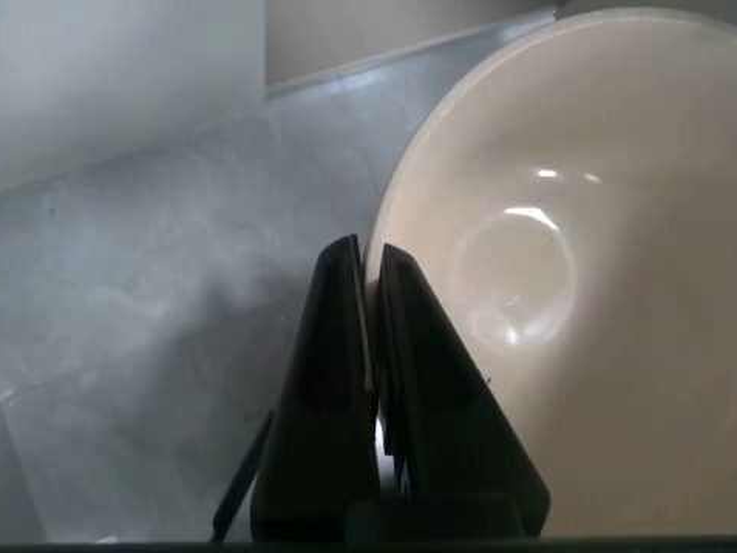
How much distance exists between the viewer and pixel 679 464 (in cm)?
15.0

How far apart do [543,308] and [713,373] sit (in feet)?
0.167

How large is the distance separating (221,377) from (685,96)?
0.612m

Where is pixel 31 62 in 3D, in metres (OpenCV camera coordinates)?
(-0.210, -0.134, 0.293)

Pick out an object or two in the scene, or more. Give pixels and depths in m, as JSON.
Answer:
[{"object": "tiled floor", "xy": [99, 308], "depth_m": 0.614}]

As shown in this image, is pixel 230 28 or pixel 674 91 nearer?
pixel 674 91

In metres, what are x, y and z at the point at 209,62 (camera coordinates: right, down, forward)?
(-0.130, -0.174, 0.396)

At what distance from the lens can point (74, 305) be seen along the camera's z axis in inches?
23.90

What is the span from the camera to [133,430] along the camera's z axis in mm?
630

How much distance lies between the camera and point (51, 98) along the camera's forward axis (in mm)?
345

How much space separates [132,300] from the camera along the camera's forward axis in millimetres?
622

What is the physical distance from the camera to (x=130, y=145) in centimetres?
50.9

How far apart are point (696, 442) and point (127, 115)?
0.458 metres

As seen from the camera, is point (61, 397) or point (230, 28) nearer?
point (230, 28)

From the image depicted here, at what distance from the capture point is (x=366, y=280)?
101mm

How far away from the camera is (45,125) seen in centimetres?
38.4

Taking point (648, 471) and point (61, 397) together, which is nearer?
point (648, 471)

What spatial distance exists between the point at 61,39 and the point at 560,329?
1.038 feet
